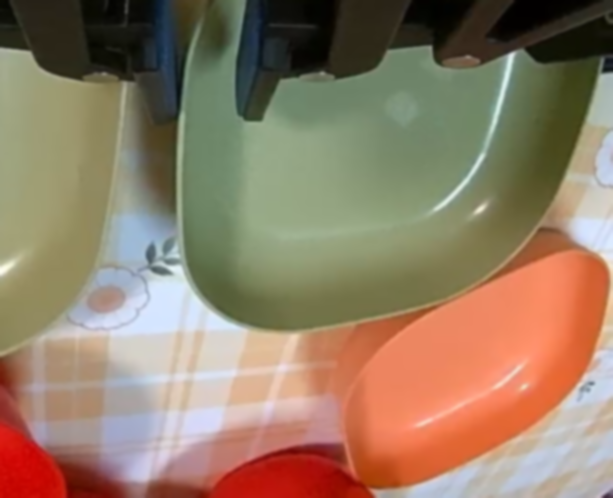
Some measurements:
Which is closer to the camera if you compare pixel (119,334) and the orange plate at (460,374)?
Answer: Pixel (119,334)
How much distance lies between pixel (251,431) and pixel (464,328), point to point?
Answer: 0.117 m
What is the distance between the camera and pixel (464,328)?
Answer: 0.321 m
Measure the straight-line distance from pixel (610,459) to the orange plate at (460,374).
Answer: 0.342 m
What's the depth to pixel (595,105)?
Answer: 0.267 m
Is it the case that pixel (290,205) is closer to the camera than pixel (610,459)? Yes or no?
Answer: Yes
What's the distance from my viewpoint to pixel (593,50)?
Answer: 0.167 m
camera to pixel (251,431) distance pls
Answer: 0.317 m
